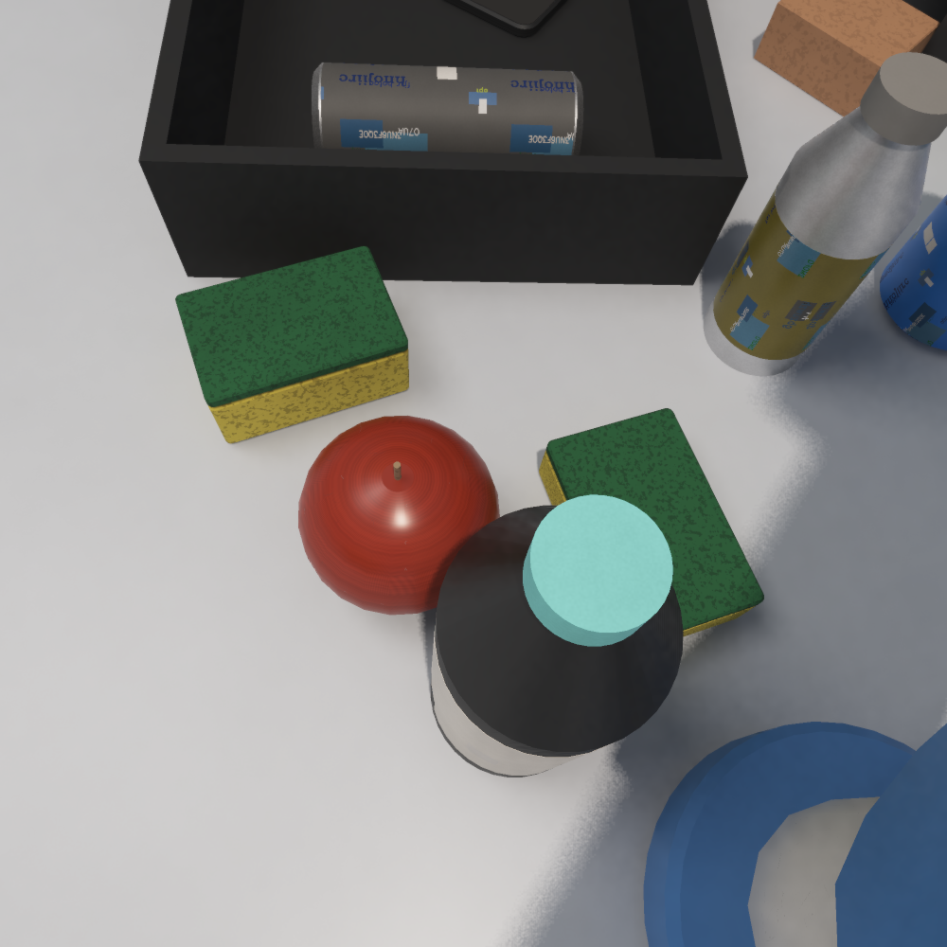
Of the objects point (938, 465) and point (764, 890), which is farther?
point (938, 465)

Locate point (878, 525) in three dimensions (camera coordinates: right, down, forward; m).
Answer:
(0.187, 0.024, 0.356)

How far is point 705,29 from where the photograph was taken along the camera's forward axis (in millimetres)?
378

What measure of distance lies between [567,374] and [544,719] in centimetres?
22.2

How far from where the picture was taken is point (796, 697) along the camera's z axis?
0.321 metres

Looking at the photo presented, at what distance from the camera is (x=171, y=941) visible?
0.892 ft

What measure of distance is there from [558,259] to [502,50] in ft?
0.566

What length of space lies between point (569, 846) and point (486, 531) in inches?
5.99

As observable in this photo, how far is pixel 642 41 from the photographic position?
46.4cm

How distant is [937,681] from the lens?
1.076ft

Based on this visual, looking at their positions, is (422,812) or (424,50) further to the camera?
(424,50)

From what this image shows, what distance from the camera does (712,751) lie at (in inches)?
12.21

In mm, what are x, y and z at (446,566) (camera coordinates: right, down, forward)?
(-10, 33, 276)

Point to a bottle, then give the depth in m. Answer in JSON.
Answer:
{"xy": [830, 220], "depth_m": 0.293}

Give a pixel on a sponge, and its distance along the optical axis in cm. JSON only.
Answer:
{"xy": [294, 343], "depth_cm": 32.9}

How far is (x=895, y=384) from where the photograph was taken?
1.277ft

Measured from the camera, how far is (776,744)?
27.9cm

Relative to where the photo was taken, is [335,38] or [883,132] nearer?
[883,132]

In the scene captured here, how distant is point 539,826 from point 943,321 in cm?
30.3
